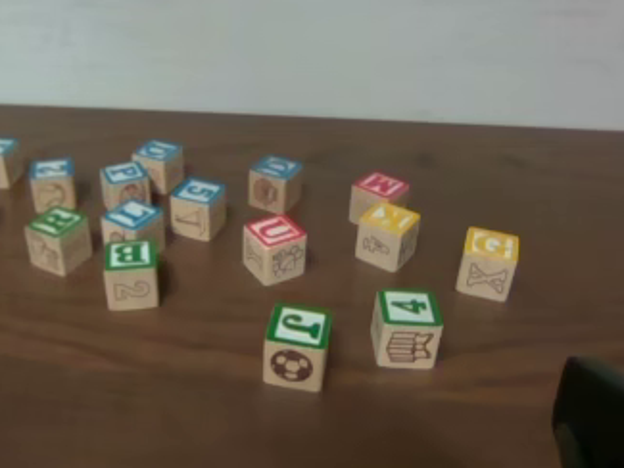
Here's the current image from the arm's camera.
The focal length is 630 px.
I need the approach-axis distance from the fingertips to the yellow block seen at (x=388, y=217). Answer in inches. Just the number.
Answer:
11.4
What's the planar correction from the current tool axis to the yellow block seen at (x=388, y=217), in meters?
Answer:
0.105 right and 0.104 down
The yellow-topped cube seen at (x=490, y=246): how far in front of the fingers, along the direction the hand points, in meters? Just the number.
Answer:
0.259
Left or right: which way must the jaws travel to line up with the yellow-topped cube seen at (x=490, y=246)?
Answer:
right
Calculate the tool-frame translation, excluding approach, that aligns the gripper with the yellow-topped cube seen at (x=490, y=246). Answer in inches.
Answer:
6.3 right and 4.2 down
